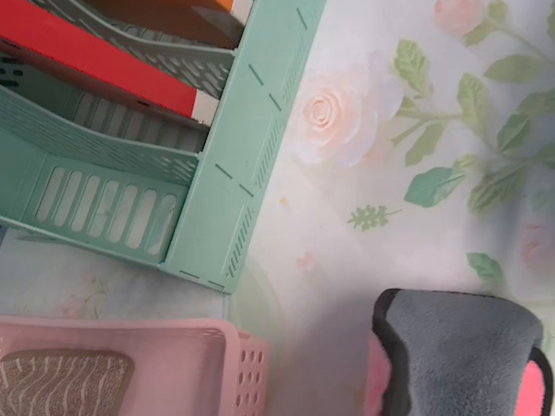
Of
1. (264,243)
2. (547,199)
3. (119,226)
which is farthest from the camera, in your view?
(119,226)

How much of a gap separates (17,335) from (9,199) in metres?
0.122

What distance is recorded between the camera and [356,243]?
0.355 m

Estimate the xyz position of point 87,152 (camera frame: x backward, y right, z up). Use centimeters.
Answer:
(-44.8, -16.2, 4.3)

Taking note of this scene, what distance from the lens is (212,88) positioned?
384 mm

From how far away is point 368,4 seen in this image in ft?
1.362

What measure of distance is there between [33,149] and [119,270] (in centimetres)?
14.5

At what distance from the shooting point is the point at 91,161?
1.547 ft

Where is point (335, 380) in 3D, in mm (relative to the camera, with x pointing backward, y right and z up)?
(-330, 47, -132)

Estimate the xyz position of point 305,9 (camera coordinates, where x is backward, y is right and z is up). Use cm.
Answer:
(-39.4, 2.9, 16.0)

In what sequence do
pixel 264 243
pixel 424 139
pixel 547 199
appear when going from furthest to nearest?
pixel 264 243 → pixel 424 139 → pixel 547 199

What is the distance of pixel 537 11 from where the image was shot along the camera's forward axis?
13.42 inches

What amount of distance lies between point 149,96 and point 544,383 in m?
0.309

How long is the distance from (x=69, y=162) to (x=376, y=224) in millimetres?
323

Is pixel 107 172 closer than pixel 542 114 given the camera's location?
No

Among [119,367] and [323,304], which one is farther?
[119,367]

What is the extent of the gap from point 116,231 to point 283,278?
6.84 inches

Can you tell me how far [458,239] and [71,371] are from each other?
0.356 meters

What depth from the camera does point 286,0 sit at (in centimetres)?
36.7

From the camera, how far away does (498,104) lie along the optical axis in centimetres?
33.4

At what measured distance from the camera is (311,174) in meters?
0.391

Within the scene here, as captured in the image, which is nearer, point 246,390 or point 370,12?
point 246,390

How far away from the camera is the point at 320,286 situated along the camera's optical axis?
14.11 inches
